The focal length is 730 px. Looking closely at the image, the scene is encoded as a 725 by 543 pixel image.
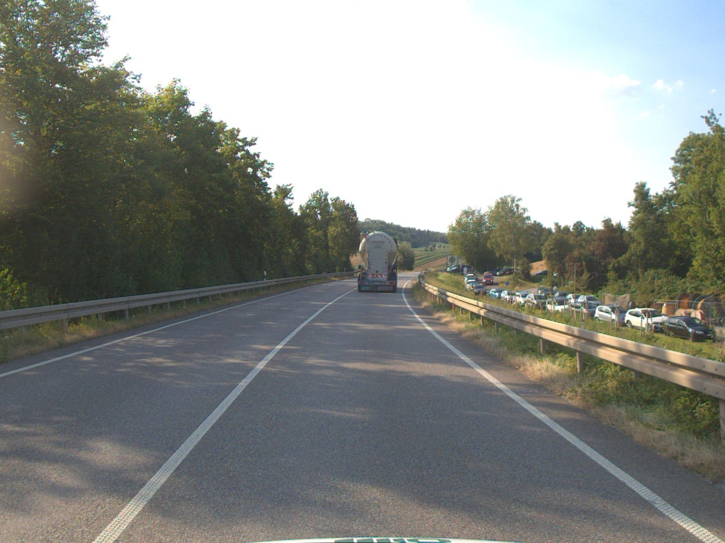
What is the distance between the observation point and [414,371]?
37.9 ft

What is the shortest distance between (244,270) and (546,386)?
41.3 m

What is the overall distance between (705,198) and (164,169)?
62.2 m

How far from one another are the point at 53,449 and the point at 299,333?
12.1 meters

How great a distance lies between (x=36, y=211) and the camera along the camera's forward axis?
71.5 feet

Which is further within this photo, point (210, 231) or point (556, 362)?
point (210, 231)

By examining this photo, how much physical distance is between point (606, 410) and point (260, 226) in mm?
43295

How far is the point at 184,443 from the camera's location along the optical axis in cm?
656

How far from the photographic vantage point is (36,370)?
11.0m

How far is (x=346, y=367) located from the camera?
1182cm

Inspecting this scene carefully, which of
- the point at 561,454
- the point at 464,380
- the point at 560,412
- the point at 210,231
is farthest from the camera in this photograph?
the point at 210,231

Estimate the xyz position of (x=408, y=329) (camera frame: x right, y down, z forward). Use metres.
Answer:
(1.25, 1.49, 19.78)

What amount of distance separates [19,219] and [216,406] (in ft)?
56.0

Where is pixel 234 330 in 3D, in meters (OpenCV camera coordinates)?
(-3.21, 1.42, 18.41)

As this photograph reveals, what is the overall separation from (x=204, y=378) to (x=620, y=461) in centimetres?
619

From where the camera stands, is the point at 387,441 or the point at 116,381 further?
the point at 116,381

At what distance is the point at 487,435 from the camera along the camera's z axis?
7049 mm

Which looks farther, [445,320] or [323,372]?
[445,320]

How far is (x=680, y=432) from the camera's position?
6.81 meters

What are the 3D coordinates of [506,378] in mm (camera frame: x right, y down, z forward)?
(2121, 1499, 10826)

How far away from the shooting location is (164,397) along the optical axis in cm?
878

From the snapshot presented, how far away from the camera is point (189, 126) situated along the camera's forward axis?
117ft

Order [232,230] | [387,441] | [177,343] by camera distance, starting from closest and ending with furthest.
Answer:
[387,441]
[177,343]
[232,230]
